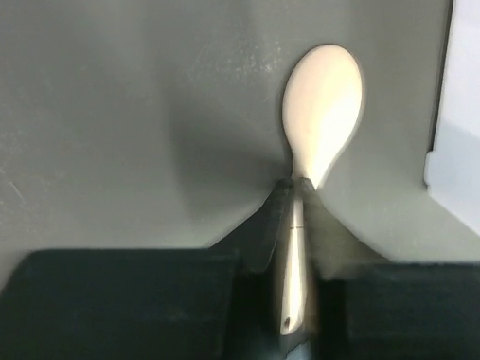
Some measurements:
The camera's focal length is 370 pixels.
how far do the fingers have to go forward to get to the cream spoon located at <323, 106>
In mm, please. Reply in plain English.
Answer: For the fingertips to be even with the cream spoon located at <323, 106>, the arm must advance 13 mm.
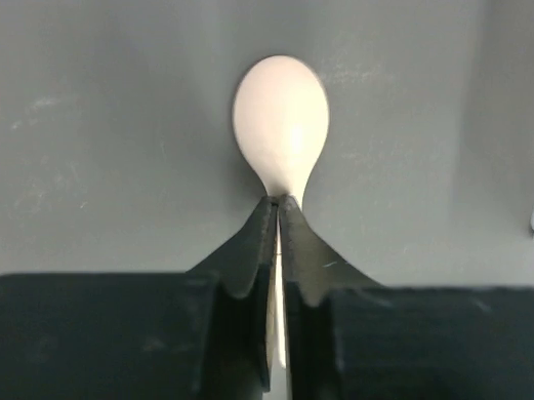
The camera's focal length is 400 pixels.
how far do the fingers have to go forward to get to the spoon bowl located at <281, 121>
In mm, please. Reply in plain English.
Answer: For the fingertips to be even with the spoon bowl located at <281, 121>, the arm must advance 13 mm.
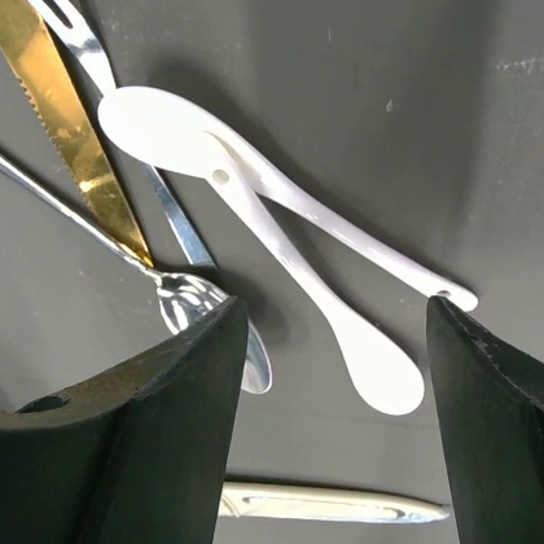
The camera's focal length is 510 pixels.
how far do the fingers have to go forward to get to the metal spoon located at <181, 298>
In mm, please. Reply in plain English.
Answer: For the fingertips to be even with the metal spoon located at <181, 298>, the arm must advance 18 mm.
